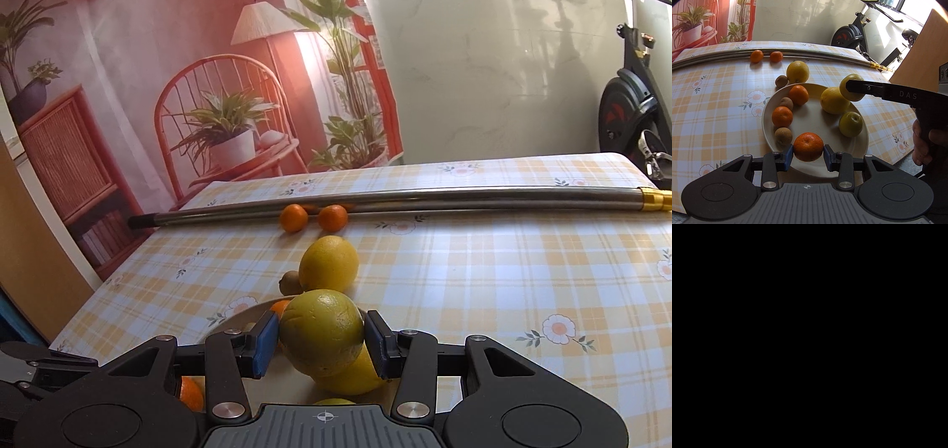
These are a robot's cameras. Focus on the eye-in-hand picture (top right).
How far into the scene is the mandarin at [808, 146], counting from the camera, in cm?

around 12.6 cm

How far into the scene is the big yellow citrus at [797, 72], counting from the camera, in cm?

around 26.5 cm

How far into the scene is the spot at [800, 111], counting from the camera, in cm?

around 25.1 cm

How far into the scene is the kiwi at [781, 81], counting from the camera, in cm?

around 26.8 cm

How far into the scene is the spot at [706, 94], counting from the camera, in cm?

around 21.7 cm

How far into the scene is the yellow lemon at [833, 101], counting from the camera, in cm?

around 23.5 cm

